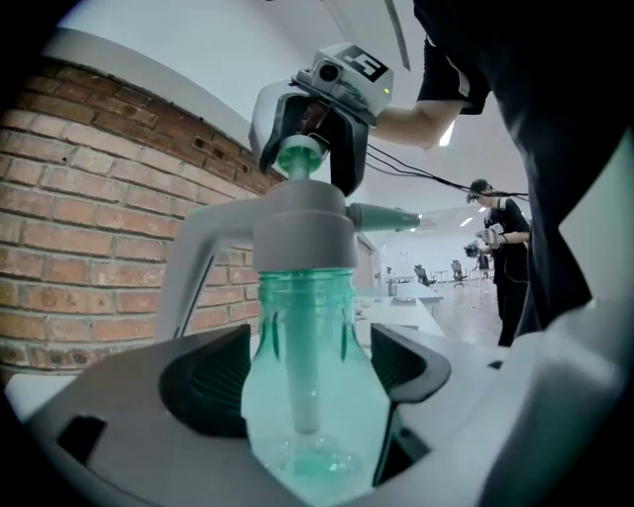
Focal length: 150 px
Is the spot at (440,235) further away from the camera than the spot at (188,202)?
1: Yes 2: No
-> 1
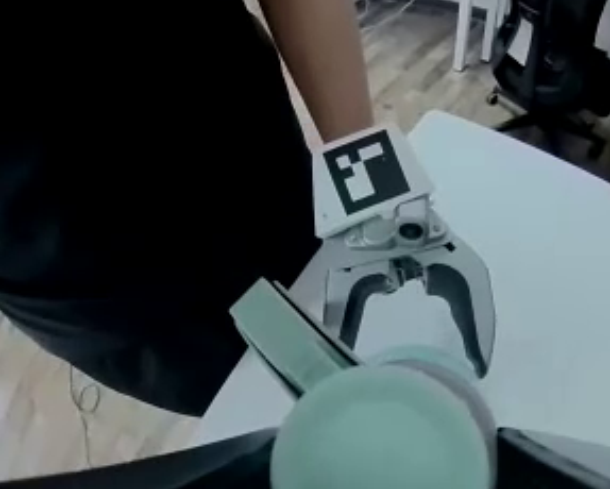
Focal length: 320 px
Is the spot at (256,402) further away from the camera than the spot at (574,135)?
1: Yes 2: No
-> 2
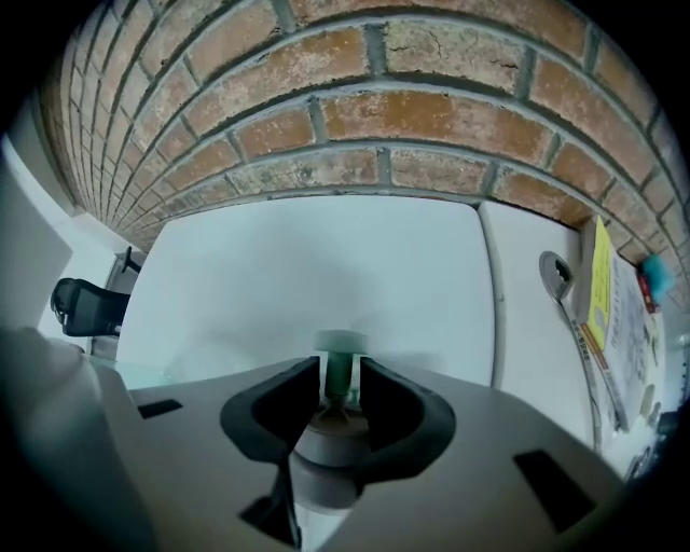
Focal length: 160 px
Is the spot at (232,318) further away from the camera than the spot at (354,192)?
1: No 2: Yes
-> 1
